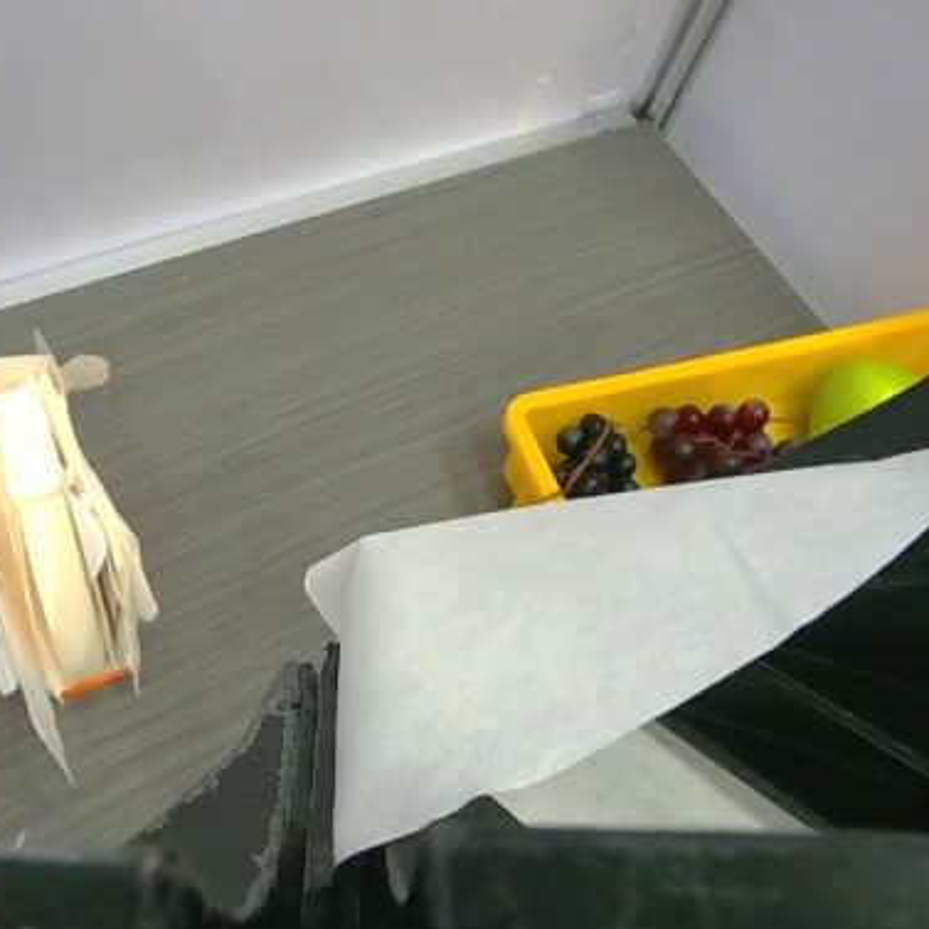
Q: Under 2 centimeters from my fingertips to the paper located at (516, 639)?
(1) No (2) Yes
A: 1
